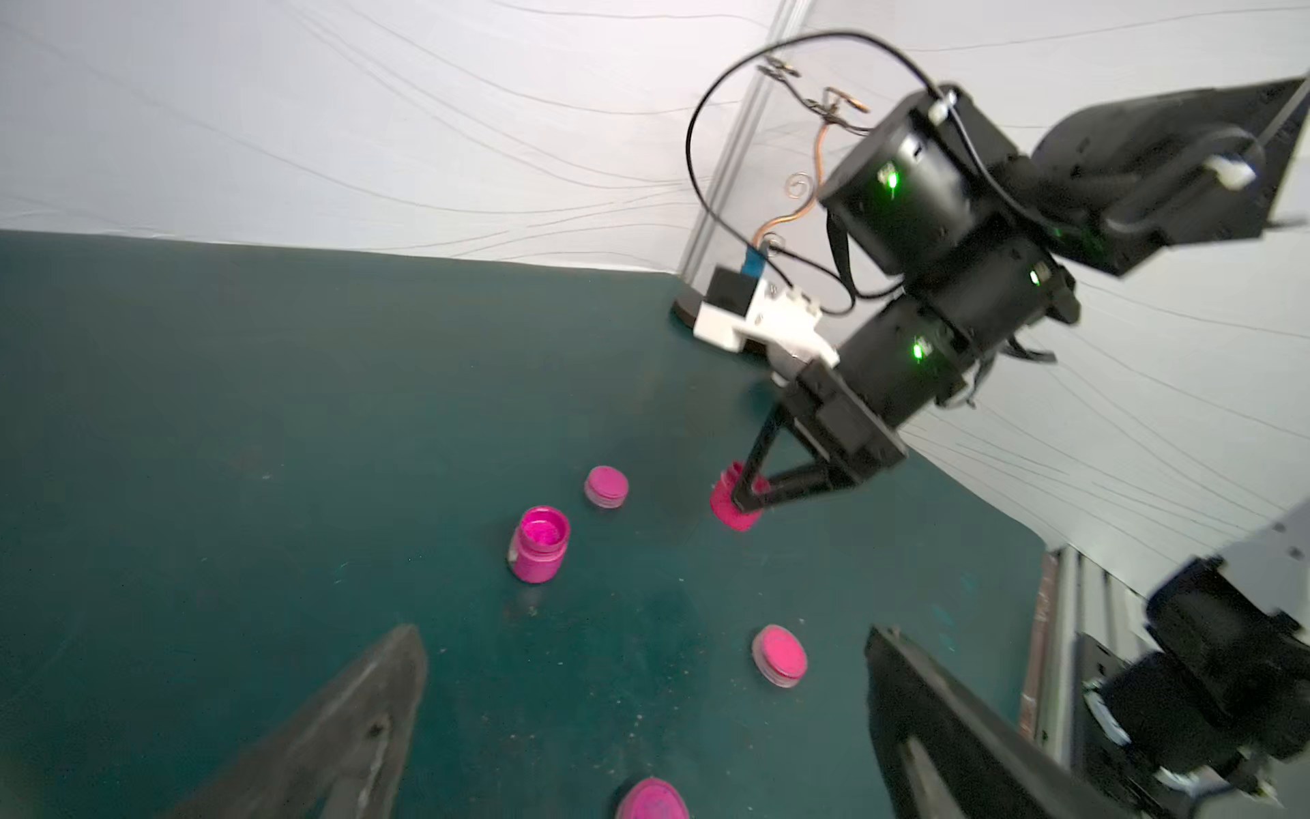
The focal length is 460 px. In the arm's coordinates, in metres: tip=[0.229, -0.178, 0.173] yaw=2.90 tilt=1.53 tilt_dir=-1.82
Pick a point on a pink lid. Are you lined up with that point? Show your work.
Pink lid: at (784, 655)
Spot straight below the gripper: below the picture
Gap right in the picture ~ 0.149 m
Gap up in the picture ~ 0.124 m
Picture right, in the arm's axes = (cos(yaw), sin(yaw)) = (cos(2.90), sin(2.90)) = (-0.971, 0.239)
Picture up, in the arm's axes = (-sin(yaw), cos(yaw)) = (-0.239, -0.971)
Move = gap right * picture right + gap up * picture up = 0.149 * (-0.971, 0.239) + 0.124 * (-0.239, -0.971) = (-0.174, -0.085) m
Target = tip + move = (0.229, -0.178) + (-0.174, -0.085) = (0.055, -0.263) m
Distance to move = sqrt((-0.174)**2 + (-0.085)**2) = 0.194 m
Lined up (within 0.02 m)? 0.194 >= 0.02, so no
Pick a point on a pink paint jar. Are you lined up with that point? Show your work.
Pink paint jar: at (539, 544)
Spot straight below the gripper: below the picture
Gap right in the picture ~ -0.022 m
Gap up in the picture ~ 0.146 m
Picture right, in the arm's axes = (cos(yaw), sin(yaw)) = (cos(2.90), sin(2.90)) = (-0.971, 0.239)
Picture up, in the arm's axes = (-sin(yaw), cos(yaw)) = (-0.239, -0.971)
Move = gap right * picture right + gap up * picture up = -0.022 * (-0.971, 0.239) + 0.146 * (-0.239, -0.971) = (-0.014, -0.147) m
Target = tip + move = (0.229, -0.178) + (-0.014, -0.147) = (0.215, -0.325) m
Distance to move = sqrt((-0.014)**2 + (-0.147)**2) = 0.148 m
Lined up (within 0.02 m)? 0.148 >= 0.02, so no
